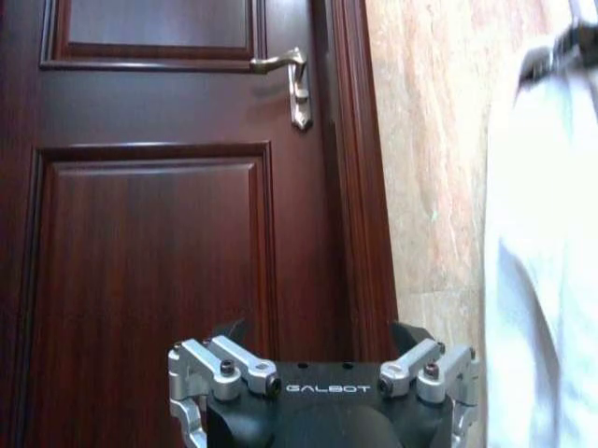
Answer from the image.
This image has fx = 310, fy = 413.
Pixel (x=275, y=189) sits 0.626 meters from the camera.
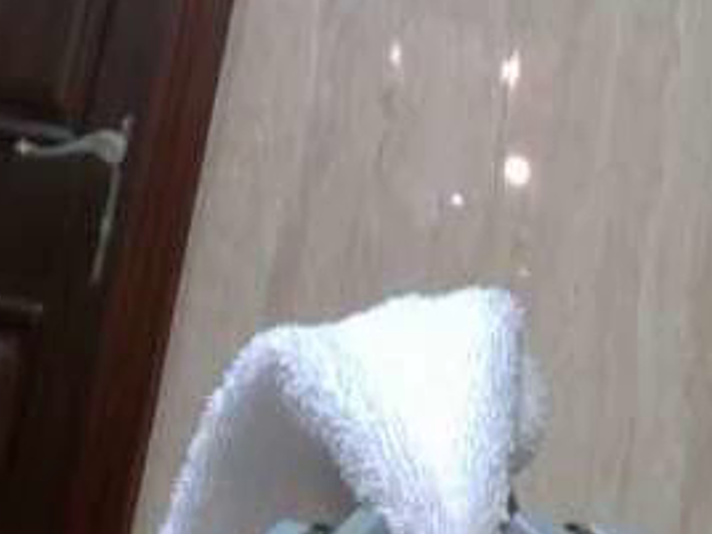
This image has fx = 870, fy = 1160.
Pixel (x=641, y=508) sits 0.608 meters from the camera.
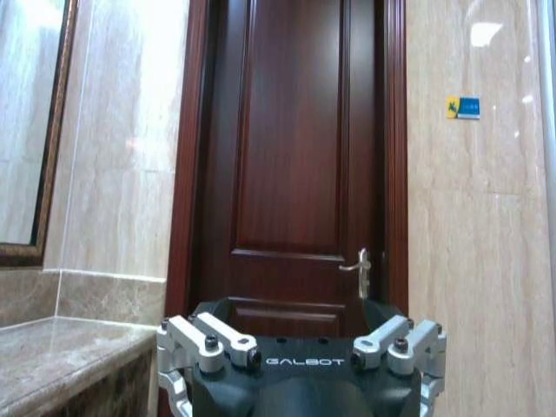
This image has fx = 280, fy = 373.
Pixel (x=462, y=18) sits 1.075 meters from the camera.
